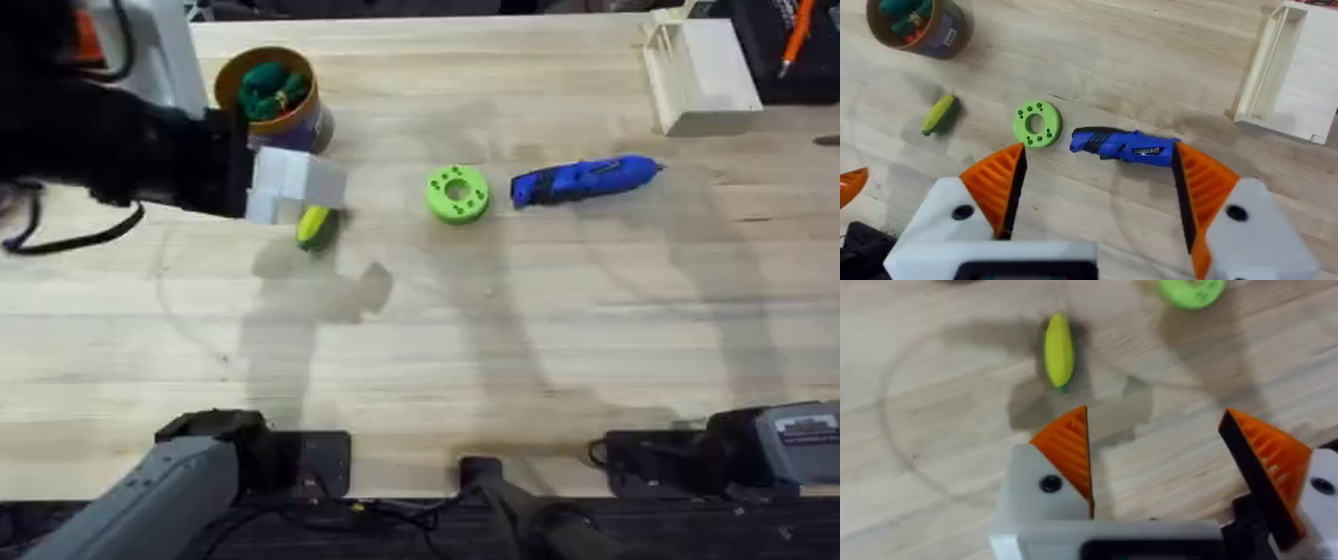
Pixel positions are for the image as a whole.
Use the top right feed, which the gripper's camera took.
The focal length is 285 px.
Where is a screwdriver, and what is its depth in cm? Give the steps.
Location: (1124, 145)
Edge pixels: (1122, 160), (1125, 130)
Span in the image = √((1125 − 1122)² + (160 − 130)²) = 30 px
Actual span ≈ 4.9 cm
Distance = focal length × actual span ÷ span in the image = 285 × 4.9 ÷ 30 = 46.5 cm
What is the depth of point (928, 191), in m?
0.579
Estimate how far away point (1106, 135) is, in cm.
47.2
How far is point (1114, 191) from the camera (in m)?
0.504
